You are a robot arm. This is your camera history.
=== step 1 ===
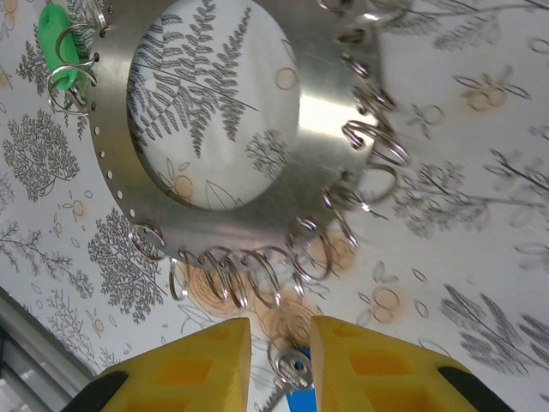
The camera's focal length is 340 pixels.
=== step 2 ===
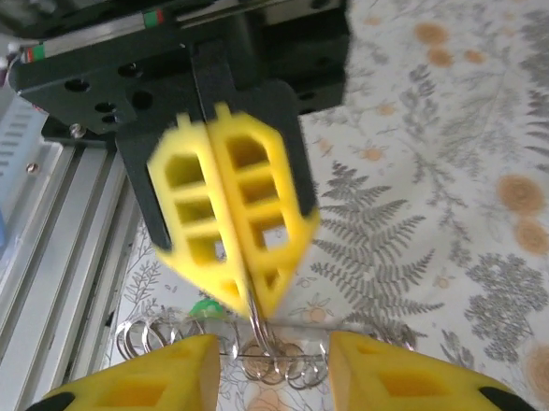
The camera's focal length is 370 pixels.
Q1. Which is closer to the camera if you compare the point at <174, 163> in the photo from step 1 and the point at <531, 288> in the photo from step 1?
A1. The point at <531, 288> in the photo from step 1

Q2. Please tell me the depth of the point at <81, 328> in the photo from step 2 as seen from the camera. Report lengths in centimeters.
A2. 26.1 cm

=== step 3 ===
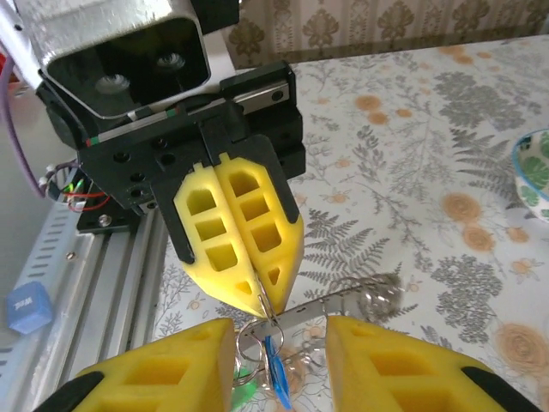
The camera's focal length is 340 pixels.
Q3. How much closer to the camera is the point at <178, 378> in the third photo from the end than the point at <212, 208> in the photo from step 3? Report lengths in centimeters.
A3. 5.9 cm

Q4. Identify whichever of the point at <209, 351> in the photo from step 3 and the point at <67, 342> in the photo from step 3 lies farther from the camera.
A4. The point at <67, 342> in the photo from step 3

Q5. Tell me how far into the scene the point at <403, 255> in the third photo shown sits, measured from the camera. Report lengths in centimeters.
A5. 32.9 cm

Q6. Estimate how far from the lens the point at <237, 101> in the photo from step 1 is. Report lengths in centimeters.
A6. 13.3 cm

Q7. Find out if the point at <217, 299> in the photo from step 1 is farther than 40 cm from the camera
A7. No

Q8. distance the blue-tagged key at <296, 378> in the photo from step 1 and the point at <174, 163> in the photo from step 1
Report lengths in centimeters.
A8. 10.8 cm

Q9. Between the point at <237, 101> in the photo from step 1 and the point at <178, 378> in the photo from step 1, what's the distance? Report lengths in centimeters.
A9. 10.0 cm

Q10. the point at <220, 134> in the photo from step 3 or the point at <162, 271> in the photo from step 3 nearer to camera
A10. The point at <220, 134> in the photo from step 3

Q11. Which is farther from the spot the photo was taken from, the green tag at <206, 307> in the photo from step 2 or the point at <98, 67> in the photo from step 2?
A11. The green tag at <206, 307> in the photo from step 2

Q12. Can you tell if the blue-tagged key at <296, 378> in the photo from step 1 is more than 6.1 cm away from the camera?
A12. Yes

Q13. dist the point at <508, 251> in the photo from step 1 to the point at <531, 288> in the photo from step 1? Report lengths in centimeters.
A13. 1.3 cm

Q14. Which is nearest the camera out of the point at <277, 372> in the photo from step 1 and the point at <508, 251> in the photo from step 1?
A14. The point at <508, 251> in the photo from step 1

